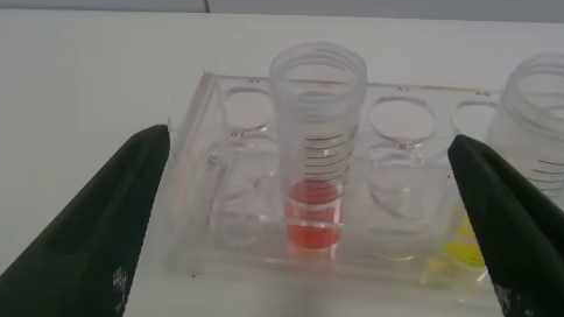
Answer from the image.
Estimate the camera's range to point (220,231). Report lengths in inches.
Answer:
about 8.6 in
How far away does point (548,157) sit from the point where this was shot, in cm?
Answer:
about 11.9 cm
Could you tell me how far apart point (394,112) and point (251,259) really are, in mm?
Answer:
about 145 mm
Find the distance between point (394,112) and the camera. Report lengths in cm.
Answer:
about 27.0 cm
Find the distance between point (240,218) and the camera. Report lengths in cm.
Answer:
about 22.3 cm
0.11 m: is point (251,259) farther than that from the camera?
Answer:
yep
